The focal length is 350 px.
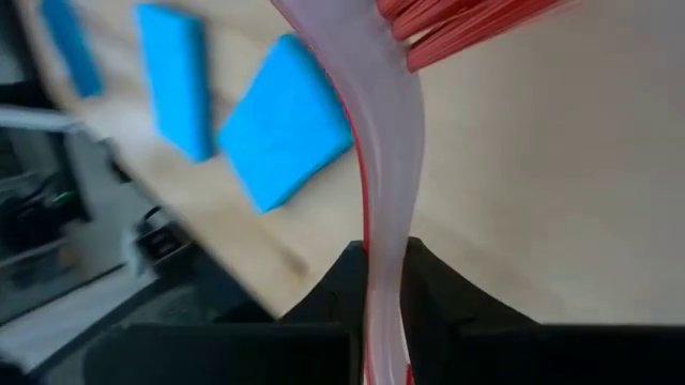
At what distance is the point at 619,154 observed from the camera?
4.35 inches

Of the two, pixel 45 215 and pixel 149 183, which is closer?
pixel 149 183

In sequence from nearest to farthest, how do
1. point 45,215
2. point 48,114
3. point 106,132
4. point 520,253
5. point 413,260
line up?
point 413,260 → point 520,253 → point 106,132 → point 48,114 → point 45,215

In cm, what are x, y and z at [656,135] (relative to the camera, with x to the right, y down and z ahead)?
(9.4, -1.8, 10.3)

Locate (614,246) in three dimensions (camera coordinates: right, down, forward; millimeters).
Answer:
(96, 18, 121)

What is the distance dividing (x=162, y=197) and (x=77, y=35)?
0.20 metres

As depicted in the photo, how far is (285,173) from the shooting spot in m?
0.20

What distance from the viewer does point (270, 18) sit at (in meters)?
0.19

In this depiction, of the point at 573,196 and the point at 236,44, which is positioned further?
the point at 236,44

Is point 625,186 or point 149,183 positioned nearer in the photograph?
point 625,186

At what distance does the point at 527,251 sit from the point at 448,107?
0.07m

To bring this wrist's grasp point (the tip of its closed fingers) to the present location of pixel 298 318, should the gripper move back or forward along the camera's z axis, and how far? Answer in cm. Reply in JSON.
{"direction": "back", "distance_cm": 4.9}

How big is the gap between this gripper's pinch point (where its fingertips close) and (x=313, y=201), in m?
0.12

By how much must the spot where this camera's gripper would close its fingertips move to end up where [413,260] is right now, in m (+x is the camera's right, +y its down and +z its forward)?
(0.007, -0.002, -0.021)

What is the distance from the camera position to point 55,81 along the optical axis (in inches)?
20.31

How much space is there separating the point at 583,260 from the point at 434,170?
67 millimetres

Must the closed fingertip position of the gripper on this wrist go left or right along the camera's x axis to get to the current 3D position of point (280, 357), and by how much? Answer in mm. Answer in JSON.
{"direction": "left", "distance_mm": 17}

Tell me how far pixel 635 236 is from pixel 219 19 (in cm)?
23.6

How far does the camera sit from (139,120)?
358mm

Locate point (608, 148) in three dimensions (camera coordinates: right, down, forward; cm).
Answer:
(8.6, -1.5, 11.1)

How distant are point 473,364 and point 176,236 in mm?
374

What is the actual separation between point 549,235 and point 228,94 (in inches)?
8.23

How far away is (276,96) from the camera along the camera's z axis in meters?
0.18

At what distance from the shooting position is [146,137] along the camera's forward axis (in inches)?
14.28

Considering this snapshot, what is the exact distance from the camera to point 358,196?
19.5cm

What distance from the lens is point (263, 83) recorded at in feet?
0.61

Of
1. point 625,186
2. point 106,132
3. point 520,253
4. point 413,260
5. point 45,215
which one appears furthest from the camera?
point 45,215
